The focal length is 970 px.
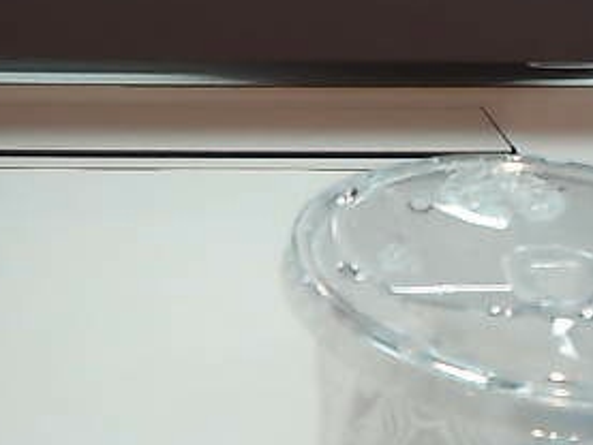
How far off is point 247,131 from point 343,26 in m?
0.109

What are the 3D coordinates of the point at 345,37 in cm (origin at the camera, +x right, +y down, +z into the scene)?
(3.4, -12.9, 69.4)

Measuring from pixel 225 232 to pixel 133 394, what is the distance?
0.494 ft

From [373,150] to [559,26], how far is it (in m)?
0.176

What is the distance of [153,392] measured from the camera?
0.382 m

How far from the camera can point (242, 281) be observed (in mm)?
467

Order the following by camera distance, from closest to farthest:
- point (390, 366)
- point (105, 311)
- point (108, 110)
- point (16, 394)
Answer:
1. point (390, 366)
2. point (16, 394)
3. point (105, 311)
4. point (108, 110)

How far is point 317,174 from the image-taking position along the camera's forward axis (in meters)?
0.589

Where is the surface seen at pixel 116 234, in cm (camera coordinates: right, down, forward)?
(-9.4, 0.6, 50.4)

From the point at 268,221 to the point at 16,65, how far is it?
10.67 inches

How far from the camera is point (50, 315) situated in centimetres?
42.9

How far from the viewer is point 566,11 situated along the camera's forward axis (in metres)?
0.697

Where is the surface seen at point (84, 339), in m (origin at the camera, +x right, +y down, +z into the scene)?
(-0.092, 0.050, 0.413)

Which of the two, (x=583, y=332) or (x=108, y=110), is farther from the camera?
(x=108, y=110)

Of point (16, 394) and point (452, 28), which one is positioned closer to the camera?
point (16, 394)

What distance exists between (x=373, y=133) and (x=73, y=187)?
0.208 m

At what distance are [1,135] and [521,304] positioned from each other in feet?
1.668

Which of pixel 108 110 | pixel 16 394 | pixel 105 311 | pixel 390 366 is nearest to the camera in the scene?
pixel 390 366

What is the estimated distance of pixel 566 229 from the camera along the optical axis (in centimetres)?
19.4

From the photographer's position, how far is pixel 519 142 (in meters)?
0.651

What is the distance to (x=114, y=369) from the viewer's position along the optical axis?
395mm

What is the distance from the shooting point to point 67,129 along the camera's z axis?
0.633m

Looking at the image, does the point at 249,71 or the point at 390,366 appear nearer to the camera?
the point at 390,366
